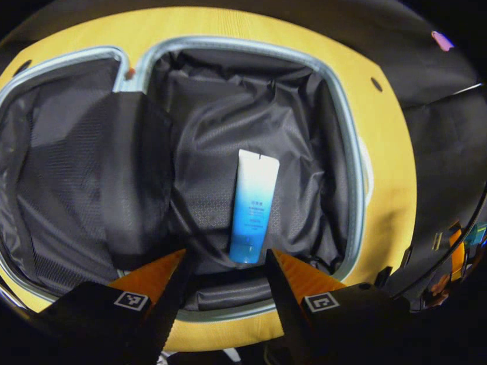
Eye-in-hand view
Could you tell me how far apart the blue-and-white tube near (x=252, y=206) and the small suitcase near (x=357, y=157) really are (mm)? 124
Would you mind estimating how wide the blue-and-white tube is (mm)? 38
